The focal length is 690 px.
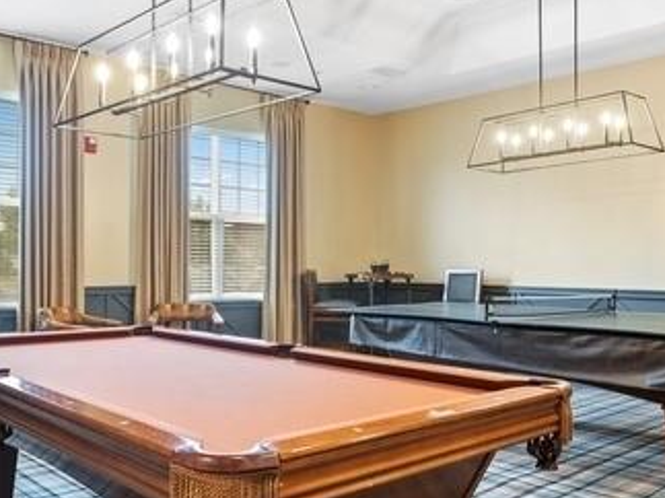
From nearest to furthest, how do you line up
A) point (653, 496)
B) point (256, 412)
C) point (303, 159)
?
point (256, 412), point (653, 496), point (303, 159)

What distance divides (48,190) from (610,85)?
4.95 metres

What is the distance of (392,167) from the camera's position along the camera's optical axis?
26.7 feet

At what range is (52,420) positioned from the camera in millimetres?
1649

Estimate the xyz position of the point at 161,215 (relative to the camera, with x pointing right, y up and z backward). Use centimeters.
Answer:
(-152, 30, -593)

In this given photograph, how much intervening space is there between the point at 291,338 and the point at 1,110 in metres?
3.57

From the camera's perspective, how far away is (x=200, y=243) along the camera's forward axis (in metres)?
6.65

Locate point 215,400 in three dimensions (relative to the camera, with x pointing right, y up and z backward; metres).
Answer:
(-0.35, -0.44, -1.96)

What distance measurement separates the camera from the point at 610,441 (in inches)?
181

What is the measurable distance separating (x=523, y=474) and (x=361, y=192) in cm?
471

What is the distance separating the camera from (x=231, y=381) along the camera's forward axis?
227 cm

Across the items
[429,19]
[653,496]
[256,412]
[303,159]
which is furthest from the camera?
[303,159]

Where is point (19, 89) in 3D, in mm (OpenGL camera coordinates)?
(-2437, 1241, -5129)

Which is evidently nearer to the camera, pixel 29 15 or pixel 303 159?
pixel 29 15

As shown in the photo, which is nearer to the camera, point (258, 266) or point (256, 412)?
point (256, 412)

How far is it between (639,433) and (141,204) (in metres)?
4.16

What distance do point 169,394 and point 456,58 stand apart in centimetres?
512

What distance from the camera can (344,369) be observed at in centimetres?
249

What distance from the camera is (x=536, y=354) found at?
408 cm

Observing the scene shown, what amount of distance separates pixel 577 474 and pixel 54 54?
4.73 metres

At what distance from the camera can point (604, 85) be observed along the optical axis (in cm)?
652

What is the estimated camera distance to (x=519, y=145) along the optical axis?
702cm
